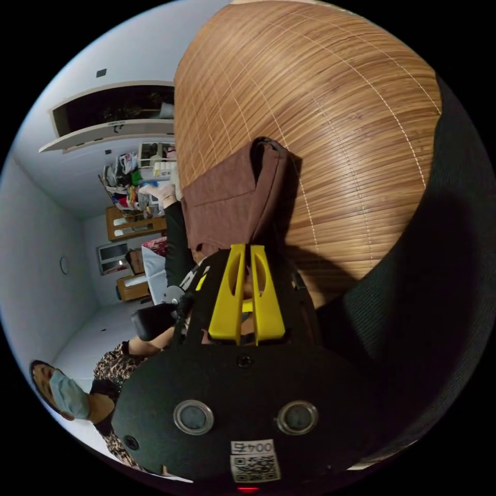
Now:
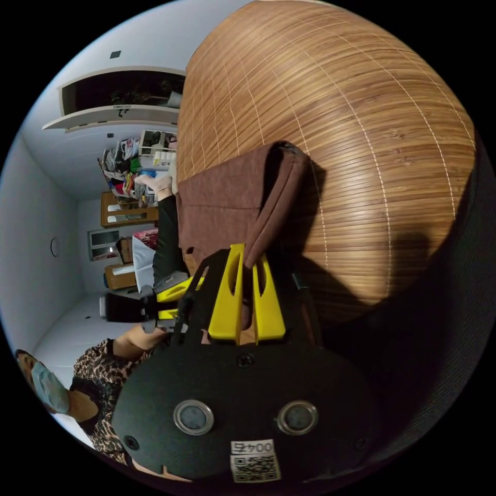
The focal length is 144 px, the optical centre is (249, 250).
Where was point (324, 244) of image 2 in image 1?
[309, 219]
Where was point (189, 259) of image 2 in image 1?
[199, 256]
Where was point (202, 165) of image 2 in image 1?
[203, 169]
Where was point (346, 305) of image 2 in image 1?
[338, 269]
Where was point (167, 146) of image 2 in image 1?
[165, 157]
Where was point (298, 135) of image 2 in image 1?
[278, 133]
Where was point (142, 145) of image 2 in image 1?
[141, 158]
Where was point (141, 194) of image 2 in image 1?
[145, 205]
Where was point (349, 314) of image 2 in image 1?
[342, 278]
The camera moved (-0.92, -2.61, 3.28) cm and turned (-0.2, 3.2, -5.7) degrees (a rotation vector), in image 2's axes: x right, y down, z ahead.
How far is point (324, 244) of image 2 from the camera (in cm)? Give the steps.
Match in image 1: (309, 219)
Lens distortion: too large to triangulate
Depth ~ 14.1 cm
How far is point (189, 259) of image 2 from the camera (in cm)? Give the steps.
Match in image 1: (199, 256)
Lens distortion: small
With the camera's turn undone = (199, 256) rotated by (0.2, -3.2, 5.7) degrees = (189, 250)
Parallax in y = 250 - 259 = -9 px, too small to triangulate
Depth ~ 47.8 cm
